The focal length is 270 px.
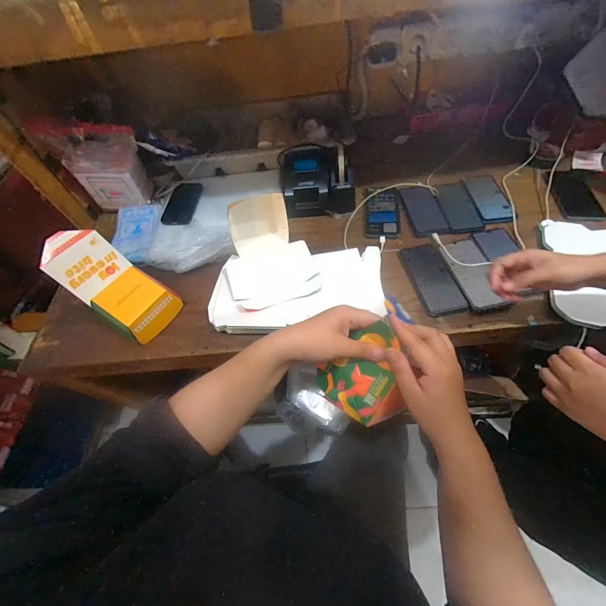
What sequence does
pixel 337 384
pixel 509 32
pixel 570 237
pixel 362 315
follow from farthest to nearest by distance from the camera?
pixel 509 32, pixel 570 237, pixel 337 384, pixel 362 315

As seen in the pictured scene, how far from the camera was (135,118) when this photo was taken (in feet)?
1.811

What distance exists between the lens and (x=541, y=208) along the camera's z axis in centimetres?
59.6

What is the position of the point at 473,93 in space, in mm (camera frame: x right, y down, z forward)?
(454, -557, 724)

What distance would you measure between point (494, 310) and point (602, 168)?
49.5 centimetres

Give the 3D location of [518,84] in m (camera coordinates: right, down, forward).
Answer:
(0.540, -0.548, 0.683)

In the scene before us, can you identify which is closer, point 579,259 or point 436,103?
point 579,259

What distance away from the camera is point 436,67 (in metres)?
0.711

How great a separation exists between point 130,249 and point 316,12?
0.553 m

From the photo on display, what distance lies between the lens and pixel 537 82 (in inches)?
26.25

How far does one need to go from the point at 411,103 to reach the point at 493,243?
49.9 centimetres

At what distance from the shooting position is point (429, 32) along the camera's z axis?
2.187 feet

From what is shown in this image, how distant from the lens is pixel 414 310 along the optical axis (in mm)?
496

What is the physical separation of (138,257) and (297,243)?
0.364 m

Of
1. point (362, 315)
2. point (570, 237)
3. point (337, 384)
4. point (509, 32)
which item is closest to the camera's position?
point (362, 315)

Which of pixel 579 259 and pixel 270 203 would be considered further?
pixel 270 203

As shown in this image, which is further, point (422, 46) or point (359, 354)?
point (422, 46)

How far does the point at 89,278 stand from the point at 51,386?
0.799ft

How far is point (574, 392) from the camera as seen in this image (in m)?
0.311

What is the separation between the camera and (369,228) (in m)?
0.610

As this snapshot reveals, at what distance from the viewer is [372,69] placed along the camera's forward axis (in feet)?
2.378

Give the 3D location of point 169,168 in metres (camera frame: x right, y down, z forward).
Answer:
(-0.331, -0.333, 0.671)

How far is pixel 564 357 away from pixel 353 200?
0.475 m
